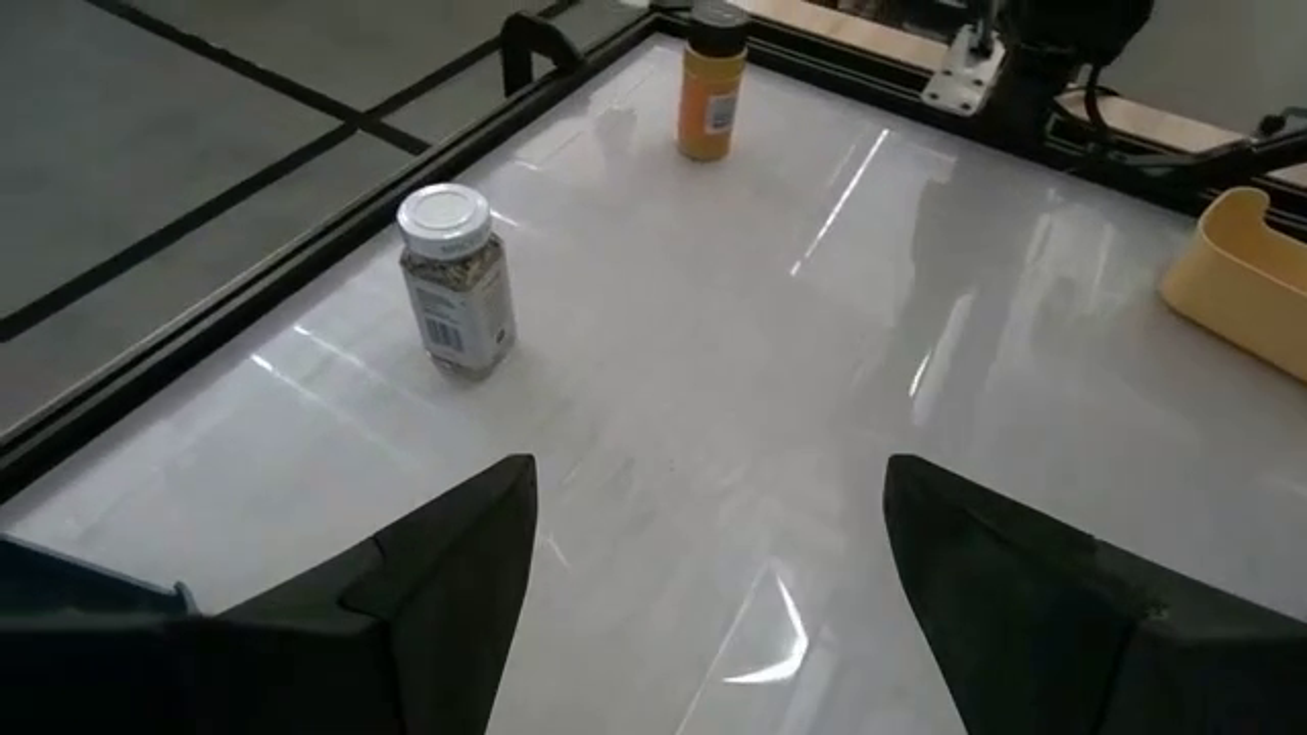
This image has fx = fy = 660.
1. To slide the white-lidded spice jar at column 452, row 262 horizontally in the image until it touches the orange jar at column 705, row 50, which way does the white-lidded spice jar at column 452, row 262 move, left or right?
Right.
2. If the orange jar at column 705, row 50 were shoved sideways into the white-lidded spice jar at column 452, row 262, which side of the orange jar at column 705, row 50 would take the hit, left or right, as the camera sees it?
Left.
3. Which direction, right or left, would you tug the yellow tray at column 1236, row 278 to get it farther from the middle of the image?
Right.
4. With a dark bar growing down from the image's top, would the white-lidded spice jar at column 452, row 262 stay uncovered longer than the orange jar at column 705, row 50?
Yes.
5. Suppose a cable pulls the orange jar at column 705, row 50 and the white-lidded spice jar at column 452, row 262 toward the lens at the same speed. Does the white-lidded spice jar at column 452, row 262 arrive first?
Yes.
